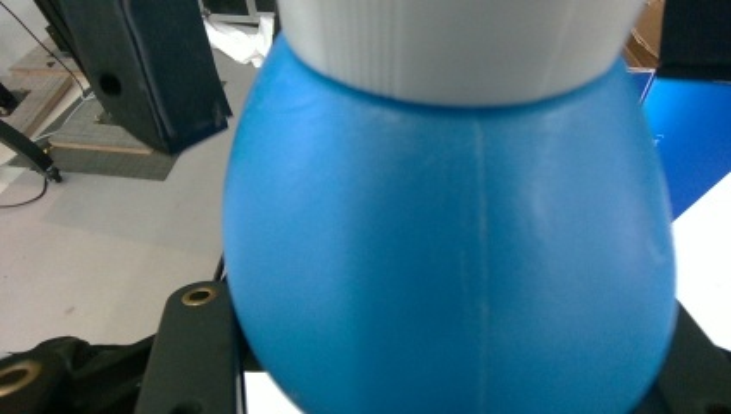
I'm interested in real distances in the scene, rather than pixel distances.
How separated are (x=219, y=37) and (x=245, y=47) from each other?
0.167 m

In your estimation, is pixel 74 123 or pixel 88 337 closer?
pixel 88 337

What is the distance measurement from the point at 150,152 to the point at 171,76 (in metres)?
1.521

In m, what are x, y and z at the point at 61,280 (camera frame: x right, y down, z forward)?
(-0.874, 0.212, 1.070)

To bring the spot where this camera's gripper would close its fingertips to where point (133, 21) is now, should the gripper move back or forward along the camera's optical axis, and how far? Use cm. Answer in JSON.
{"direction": "back", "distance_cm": 5.7}

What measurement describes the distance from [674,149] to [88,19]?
346mm

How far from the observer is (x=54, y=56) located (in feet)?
5.726

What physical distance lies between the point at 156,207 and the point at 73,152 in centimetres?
47.3

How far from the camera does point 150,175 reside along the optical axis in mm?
1312

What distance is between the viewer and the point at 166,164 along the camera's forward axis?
4.406 ft

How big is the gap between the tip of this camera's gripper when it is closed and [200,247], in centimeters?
113.4

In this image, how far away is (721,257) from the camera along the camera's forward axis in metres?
0.330

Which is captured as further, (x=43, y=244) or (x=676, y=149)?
(x=43, y=244)

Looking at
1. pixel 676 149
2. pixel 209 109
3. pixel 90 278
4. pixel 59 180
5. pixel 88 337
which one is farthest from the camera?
pixel 59 180

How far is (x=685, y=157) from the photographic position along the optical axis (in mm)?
278

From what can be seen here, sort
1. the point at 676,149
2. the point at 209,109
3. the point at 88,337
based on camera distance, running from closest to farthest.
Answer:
the point at 209,109 → the point at 676,149 → the point at 88,337

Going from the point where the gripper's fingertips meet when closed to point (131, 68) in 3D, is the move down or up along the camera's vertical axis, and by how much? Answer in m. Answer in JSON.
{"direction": "up", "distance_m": 0.028}

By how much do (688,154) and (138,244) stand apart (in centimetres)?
127.9

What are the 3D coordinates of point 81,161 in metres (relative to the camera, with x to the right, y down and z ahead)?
(-1.030, -0.165, 1.353)

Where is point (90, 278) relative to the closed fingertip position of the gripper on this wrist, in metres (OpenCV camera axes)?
(-0.798, 0.201, 0.957)

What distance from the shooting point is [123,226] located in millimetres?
1180

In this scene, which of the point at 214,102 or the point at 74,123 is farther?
the point at 74,123

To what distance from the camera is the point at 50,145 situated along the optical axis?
1.388 metres

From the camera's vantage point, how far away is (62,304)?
1.023 meters

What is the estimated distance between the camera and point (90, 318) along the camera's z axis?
39.28 inches

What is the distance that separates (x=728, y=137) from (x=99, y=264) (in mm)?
1352

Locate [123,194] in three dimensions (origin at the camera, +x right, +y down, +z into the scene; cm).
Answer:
(-82.0, -4.3, 126.4)
